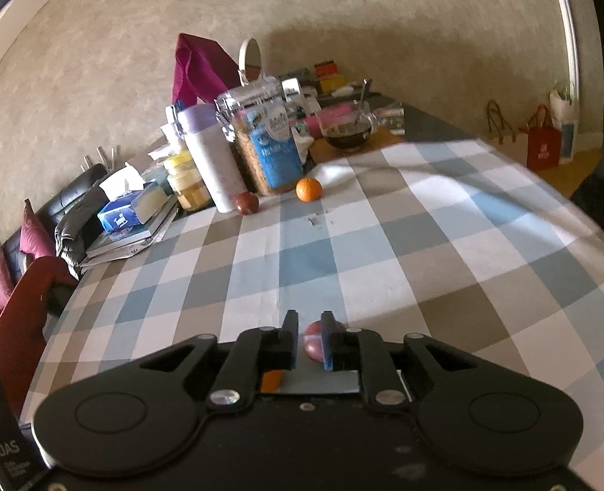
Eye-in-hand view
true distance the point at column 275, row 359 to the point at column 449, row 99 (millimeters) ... 1815
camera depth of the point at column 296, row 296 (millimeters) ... 284
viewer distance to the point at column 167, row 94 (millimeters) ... 1287
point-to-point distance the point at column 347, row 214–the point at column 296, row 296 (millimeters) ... 144
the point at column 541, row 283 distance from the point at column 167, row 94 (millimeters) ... 1751
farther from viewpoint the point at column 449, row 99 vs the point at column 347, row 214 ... point at column 449, row 99
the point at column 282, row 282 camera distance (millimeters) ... 306
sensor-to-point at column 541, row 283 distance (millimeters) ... 199
